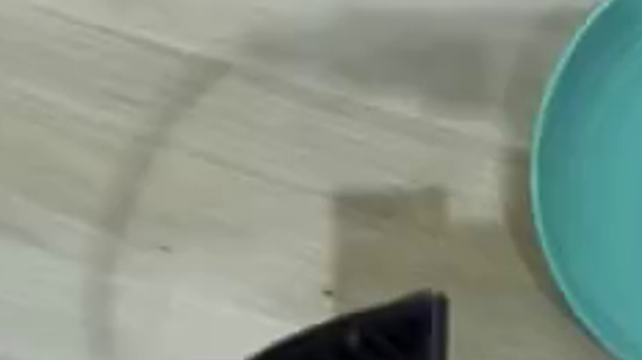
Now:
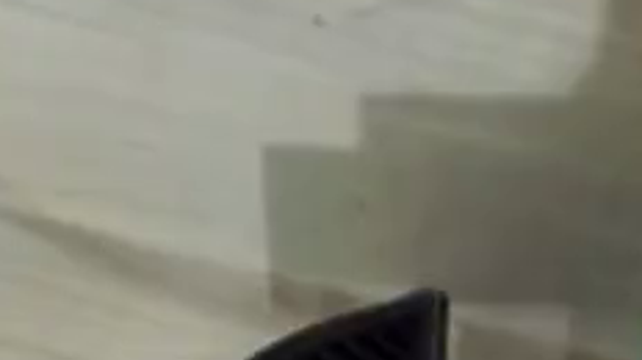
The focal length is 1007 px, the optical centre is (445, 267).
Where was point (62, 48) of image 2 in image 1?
out of view
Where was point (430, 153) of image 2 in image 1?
[417, 23]
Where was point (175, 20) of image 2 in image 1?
out of view
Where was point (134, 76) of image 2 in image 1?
out of view
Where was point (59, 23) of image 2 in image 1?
out of view
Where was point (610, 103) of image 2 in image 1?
out of view
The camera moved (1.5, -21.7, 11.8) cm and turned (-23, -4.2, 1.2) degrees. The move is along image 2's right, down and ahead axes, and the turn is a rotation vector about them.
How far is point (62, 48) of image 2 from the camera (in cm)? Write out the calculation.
Same point in image 1: out of view, so can't triangulate
Depth by eye ~ 20.1 cm
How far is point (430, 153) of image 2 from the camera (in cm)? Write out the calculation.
Same point in image 1: (417, 23)
Lens distortion: small
Corrected for the turn = (417, 23) rotated by (23, 4.2, -1.2) degrees = (483, -482)
Disparity in y = -482 - 153 = -635 px
Pixels from centre = -482 - 267 = -749 px
Depth = (focal length * move down - pixels from centre * move ahead) / disparity = (1007 * (-21.7) - (-749) * 11.8) / (-635) = (-21851.9 - (-8838.2)) / (-635) = -13013.7 / (-635) = 20.5 cm
